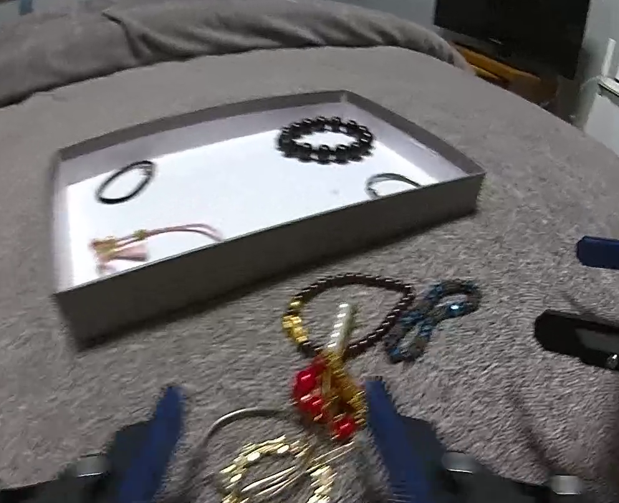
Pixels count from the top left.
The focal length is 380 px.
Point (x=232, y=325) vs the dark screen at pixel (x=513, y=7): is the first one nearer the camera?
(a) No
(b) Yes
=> (b)
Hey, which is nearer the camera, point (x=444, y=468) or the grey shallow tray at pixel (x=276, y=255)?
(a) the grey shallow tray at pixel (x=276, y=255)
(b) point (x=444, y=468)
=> (b)
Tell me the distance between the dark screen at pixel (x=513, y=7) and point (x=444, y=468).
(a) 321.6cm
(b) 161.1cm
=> (b)
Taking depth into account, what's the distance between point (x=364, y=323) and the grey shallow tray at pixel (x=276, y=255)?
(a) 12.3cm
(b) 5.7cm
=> (b)
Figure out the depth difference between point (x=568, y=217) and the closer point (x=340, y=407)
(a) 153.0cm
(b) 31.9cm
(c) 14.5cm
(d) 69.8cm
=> (c)
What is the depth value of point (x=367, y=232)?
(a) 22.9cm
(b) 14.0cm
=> (a)
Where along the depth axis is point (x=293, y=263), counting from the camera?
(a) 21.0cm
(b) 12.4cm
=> (a)
